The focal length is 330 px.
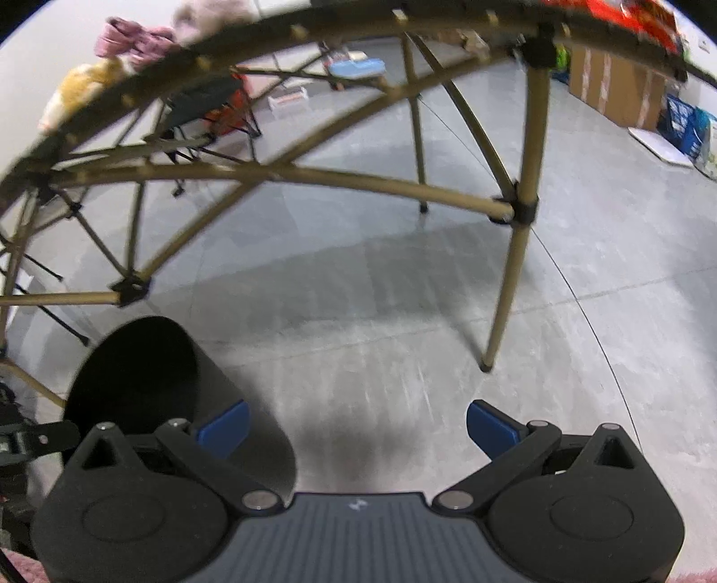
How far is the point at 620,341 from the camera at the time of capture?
490mm

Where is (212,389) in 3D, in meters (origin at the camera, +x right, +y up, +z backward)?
(-0.129, -0.057, -0.268)

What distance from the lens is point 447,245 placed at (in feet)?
2.241

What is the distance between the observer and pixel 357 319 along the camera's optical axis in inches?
23.92

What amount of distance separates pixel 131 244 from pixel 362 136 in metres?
0.988

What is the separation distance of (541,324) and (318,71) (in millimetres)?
1702

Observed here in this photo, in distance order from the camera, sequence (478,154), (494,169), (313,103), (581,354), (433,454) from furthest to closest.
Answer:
(313,103)
(478,154)
(581,354)
(433,454)
(494,169)

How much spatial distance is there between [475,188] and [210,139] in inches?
25.53

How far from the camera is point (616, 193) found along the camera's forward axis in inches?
28.79

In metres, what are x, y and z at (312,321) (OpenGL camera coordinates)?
(-0.091, 0.006, -0.621)

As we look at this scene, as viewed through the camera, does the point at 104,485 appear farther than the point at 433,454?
No

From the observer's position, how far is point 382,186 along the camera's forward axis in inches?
9.12

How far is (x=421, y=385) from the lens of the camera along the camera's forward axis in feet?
1.694

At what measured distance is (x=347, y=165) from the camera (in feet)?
3.082

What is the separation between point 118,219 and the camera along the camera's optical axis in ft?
3.586

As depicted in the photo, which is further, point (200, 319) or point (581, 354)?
point (200, 319)

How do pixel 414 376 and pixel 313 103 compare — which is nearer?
pixel 414 376

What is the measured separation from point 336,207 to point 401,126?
553 mm

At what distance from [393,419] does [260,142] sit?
4.015 ft

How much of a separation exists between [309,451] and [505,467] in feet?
1.509

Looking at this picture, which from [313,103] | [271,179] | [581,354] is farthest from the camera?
[313,103]

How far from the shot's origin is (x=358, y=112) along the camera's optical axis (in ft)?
0.645

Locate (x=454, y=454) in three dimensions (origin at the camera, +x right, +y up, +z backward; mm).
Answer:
(136, -189, -447)
